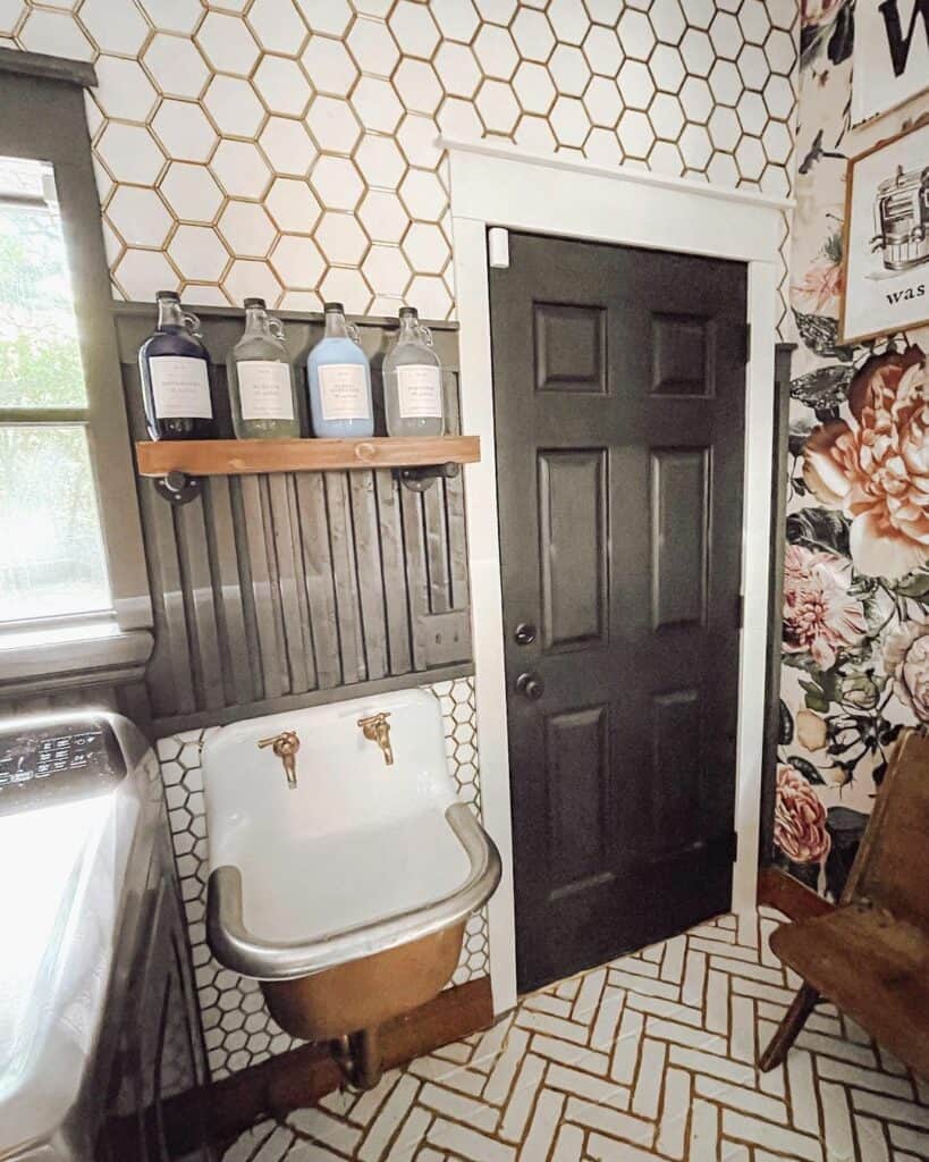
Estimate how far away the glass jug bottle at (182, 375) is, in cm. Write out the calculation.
Edge pixels: (167, 291), (182, 439)
Actual span ≈ 25.0 cm
Span in the image = √((182 − 167)² + (439 − 291)²) = 149 px
Focal length ≈ 610 px
Distance from the camera = focal length × actual span / span in the image = 610 × 25.0 / 149 = 102.3 cm
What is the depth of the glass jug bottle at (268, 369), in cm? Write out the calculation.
Edge pixels: (255, 298), (267, 438)
Actual span ≈ 25.1 cm
Span in the image = √((267 − 255)² + (438 − 298)²) = 141 px
Distance from the camera = focal length × actual span / span in the image = 610 × 25.1 / 141 = 108.6 cm
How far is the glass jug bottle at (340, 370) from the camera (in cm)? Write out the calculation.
Edge pixels: (332, 302), (343, 438)
Actual span ≈ 25.1 cm
Span in the image = √((343 − 332)² + (438 − 302)²) = 136 px
Distance from the camera = focal length × actual span / span in the image = 610 × 25.1 / 136 = 112.6 cm
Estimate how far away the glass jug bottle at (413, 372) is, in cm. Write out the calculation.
Edge pixels: (408, 307), (415, 437)
Actual span ≈ 25.1 cm
Span in the image = √((415 − 408)² + (437 − 307)²) = 130 px
Distance from the camera = focal length × actual span / span in the image = 610 × 25.1 / 130 = 117.8 cm
